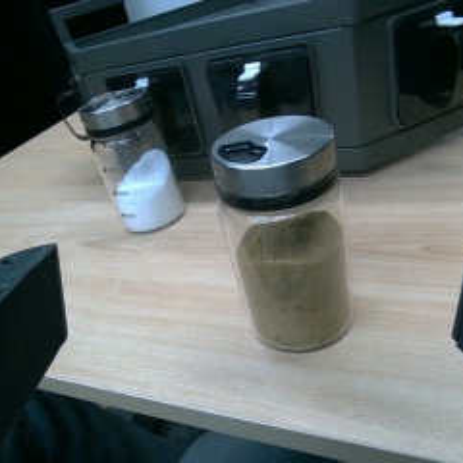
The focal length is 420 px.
Is the brown shaker's width bigger than 10 cm?
no

Please estimate the real-world length of the brown shaker, taking its longest visible dimension. Tell me briefly.
The longest side of the brown shaker is approximately 14.1 cm.

